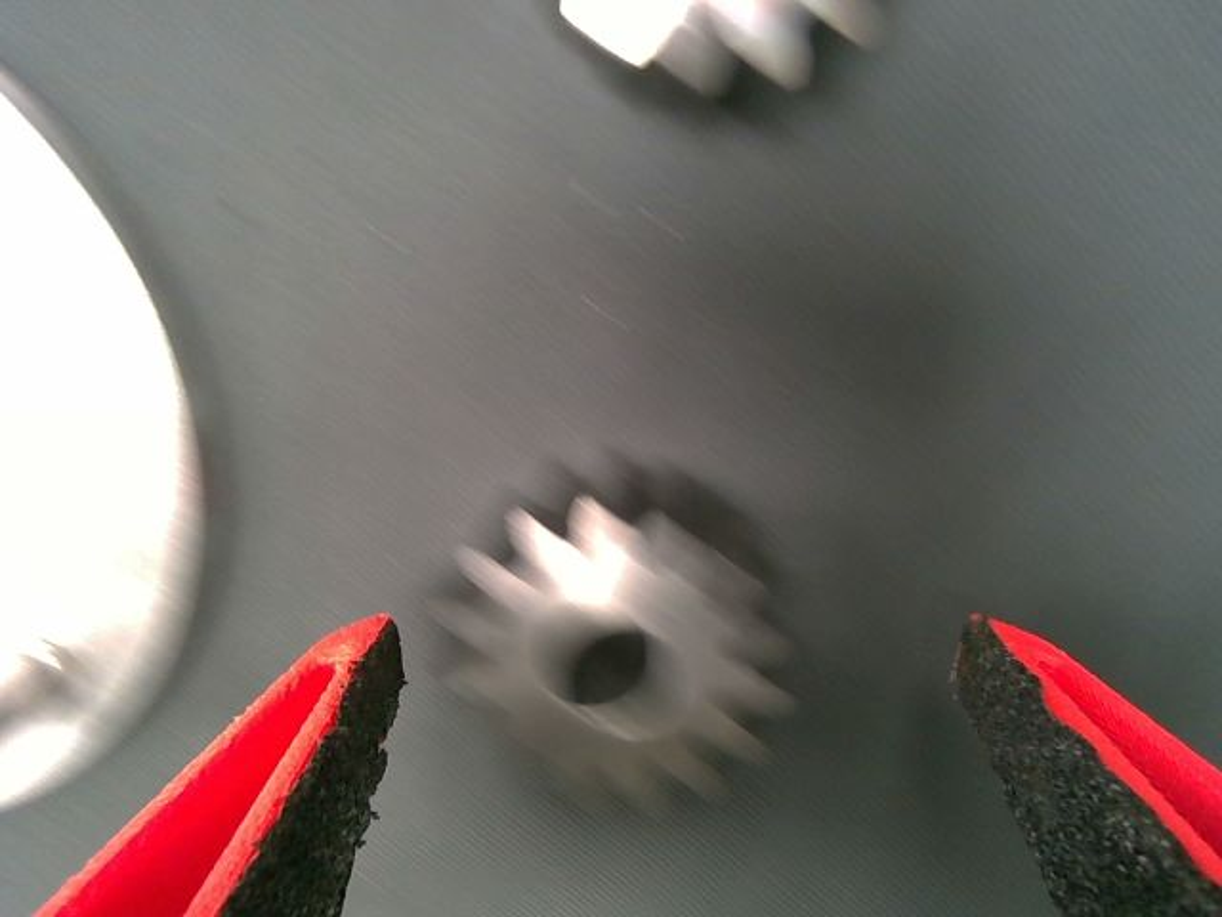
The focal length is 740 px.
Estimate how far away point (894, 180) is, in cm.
9.7
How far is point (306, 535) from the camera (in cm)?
11.5
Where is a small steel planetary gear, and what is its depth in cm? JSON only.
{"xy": [634, 606], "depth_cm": 11.4}
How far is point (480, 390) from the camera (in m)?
0.108
